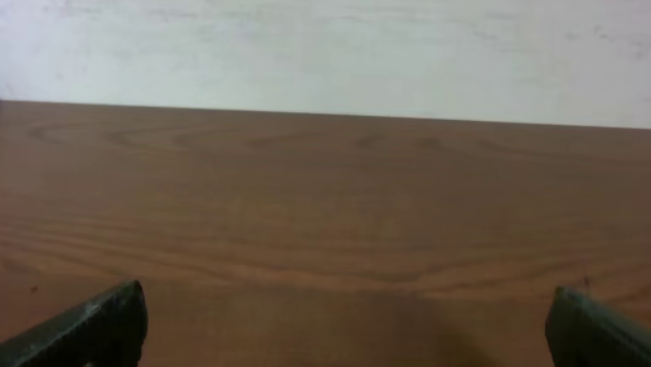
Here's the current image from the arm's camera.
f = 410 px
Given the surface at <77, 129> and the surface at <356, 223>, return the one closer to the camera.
The surface at <356, 223>.
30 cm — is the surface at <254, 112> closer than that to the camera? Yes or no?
No.
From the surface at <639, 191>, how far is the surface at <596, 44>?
21.1 cm.
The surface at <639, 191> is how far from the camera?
43.6 cm.
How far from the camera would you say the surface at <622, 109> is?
55.9 cm.
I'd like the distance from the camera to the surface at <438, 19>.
52.5 cm.
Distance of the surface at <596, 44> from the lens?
51.8 cm.
